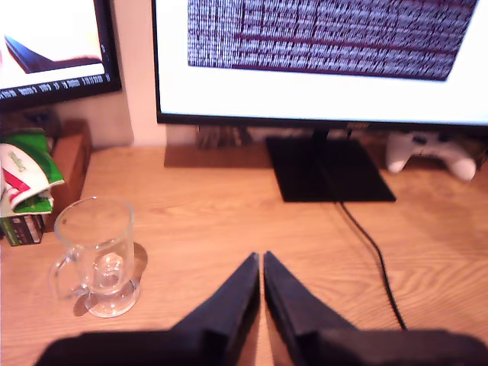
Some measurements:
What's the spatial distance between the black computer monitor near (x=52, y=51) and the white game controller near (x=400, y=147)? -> Approx. 543 millimeters
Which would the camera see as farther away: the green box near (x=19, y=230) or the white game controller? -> The white game controller
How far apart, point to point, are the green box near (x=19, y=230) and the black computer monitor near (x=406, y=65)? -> Approx. 510 millimeters
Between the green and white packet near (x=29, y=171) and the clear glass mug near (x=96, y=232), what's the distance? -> Approx. 136 millimeters
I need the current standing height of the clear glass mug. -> Approx. 116 millimeters
